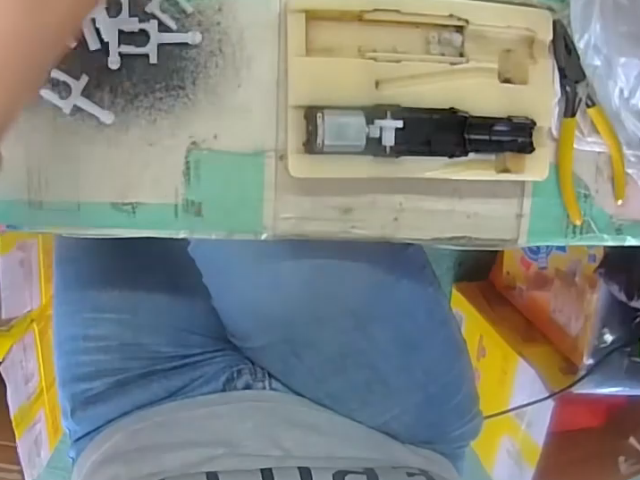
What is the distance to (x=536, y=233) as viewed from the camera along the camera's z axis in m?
0.31

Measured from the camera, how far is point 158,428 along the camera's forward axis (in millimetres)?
350

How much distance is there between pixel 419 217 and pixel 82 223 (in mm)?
181

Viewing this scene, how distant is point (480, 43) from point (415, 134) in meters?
0.06

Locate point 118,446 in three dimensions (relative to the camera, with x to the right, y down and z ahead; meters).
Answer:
(-0.138, 0.149, 0.353)

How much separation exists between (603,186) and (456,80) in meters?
0.13

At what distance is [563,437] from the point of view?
0.80 metres

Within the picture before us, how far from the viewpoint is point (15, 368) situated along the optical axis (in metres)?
0.61

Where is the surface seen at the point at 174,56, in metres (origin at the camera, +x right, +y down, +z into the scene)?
(-0.071, -0.091, 0.257)

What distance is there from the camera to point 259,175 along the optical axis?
279 mm

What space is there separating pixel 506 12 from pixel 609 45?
0.07 meters

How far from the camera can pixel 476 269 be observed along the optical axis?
1.04 m

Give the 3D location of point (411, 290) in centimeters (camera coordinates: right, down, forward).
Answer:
(6.2, 3.4, 36.3)

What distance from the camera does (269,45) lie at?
0.858 feet

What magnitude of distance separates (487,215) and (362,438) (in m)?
0.17

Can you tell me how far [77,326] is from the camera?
398mm

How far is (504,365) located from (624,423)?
32.5 centimetres

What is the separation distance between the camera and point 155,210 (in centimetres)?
27.7
